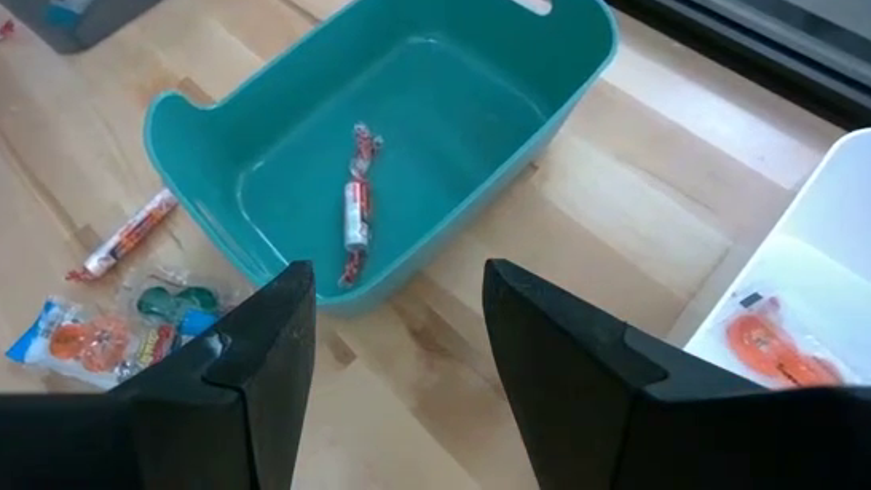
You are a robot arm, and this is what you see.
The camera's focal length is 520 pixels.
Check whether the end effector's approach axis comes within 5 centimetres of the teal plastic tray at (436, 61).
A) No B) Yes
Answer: B
